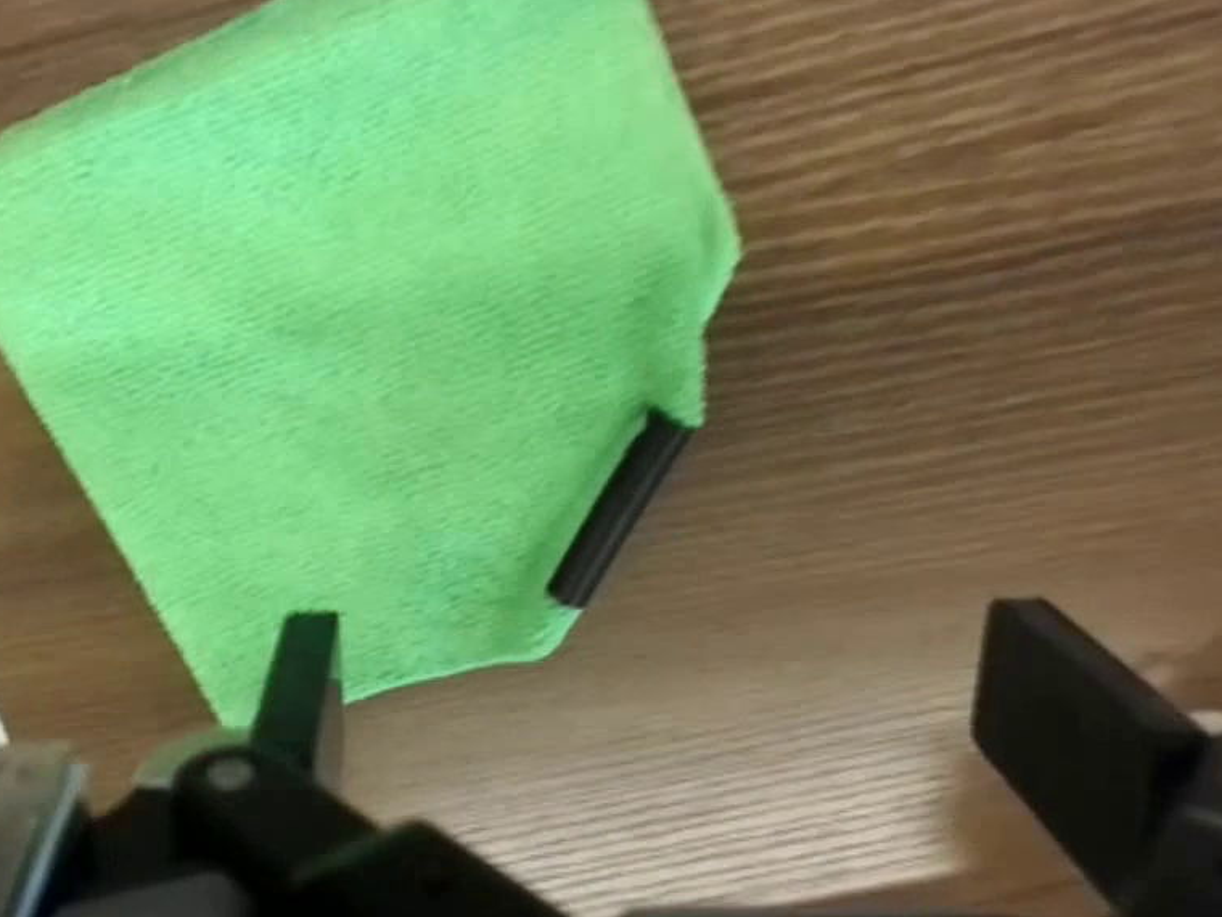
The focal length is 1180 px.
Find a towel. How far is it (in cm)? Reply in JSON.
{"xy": [341, 256], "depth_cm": 26.1}
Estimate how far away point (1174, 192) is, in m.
0.26
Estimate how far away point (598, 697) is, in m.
0.31
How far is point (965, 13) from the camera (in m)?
0.25
